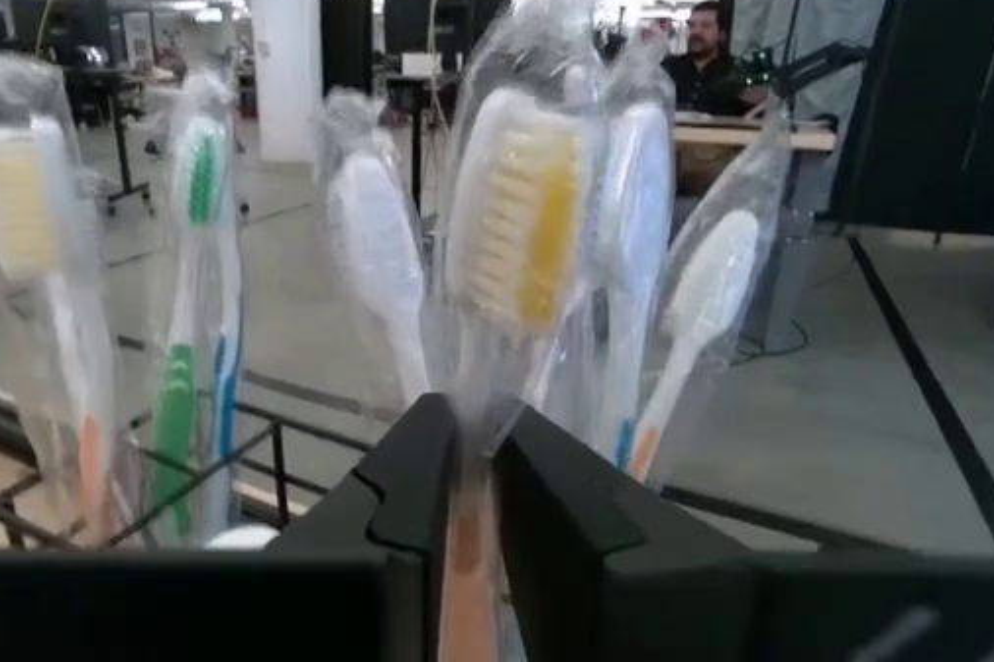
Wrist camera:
### For this image, determine the depth of the toothbrush at (44, 242). Measure in mm. Digits only.
127

### For alignment with the toothbrush at (44, 242), how much vertical motion in the tool frame does the gripper need? Measure in mm. Digits only. Positive means up.
+24

### Which direction, left or right, aligns the end effector with the toothbrush at (44, 242)?
left

